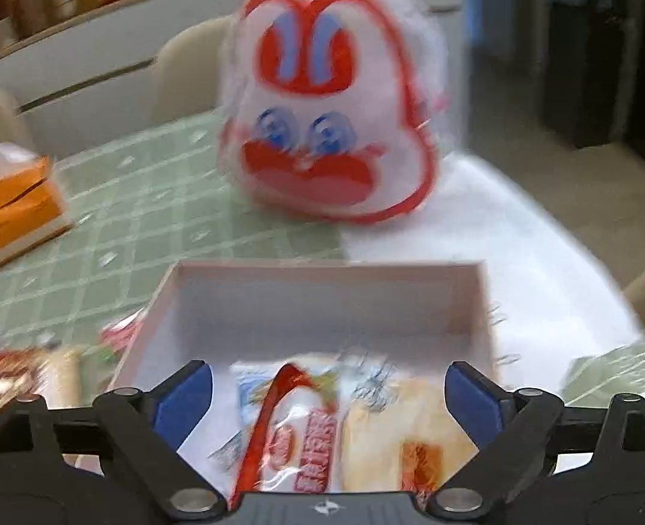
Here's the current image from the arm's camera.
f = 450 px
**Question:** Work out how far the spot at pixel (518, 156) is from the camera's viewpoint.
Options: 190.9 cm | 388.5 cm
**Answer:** 190.9 cm

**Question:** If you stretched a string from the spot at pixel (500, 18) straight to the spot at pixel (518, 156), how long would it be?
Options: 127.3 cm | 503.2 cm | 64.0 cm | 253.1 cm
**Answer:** 127.3 cm

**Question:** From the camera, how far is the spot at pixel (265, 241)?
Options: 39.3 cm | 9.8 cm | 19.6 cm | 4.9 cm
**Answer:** 39.3 cm

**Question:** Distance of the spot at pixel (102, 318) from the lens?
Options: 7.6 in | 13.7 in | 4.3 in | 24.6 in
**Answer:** 13.7 in

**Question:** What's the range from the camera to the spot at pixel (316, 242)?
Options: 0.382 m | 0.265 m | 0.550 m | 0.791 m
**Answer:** 0.382 m

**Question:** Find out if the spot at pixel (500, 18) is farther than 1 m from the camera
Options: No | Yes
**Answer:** Yes

